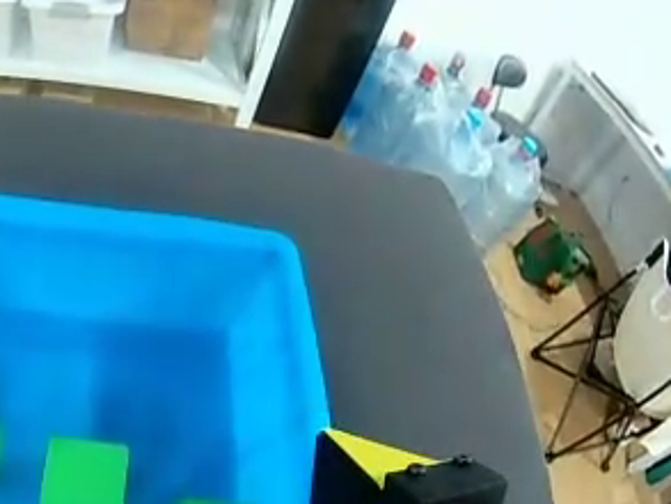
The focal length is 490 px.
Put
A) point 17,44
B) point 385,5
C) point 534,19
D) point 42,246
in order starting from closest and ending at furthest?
point 42,246 < point 17,44 < point 385,5 < point 534,19

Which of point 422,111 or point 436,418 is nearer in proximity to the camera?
point 436,418

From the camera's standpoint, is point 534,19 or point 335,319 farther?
point 534,19

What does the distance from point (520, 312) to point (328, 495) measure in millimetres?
1627

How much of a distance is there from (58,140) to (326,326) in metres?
0.212

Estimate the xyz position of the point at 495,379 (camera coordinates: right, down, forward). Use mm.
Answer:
(117, 83, 318)

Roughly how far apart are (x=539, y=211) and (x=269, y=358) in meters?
2.203

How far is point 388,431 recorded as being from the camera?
9.98 inches

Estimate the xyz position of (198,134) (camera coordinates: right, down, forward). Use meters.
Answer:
(-0.098, -0.088, 0.341)

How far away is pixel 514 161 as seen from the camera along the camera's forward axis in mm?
1439

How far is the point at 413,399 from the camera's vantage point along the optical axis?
0.900 feet

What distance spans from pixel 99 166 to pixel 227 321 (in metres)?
0.142

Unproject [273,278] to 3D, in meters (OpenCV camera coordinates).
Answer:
(-0.026, 0.011, 0.200)

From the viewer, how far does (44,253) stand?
6.55 inches

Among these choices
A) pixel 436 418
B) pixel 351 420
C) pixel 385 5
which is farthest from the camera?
pixel 385 5

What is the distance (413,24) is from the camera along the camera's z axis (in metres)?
1.757

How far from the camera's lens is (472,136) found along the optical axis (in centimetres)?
138.0

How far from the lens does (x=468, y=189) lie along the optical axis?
143.3 cm

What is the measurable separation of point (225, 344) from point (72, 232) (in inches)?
3.88

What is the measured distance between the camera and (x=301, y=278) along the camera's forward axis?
192mm

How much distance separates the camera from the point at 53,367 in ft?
0.604

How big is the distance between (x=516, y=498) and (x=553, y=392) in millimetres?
1339

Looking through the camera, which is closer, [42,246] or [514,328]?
[42,246]
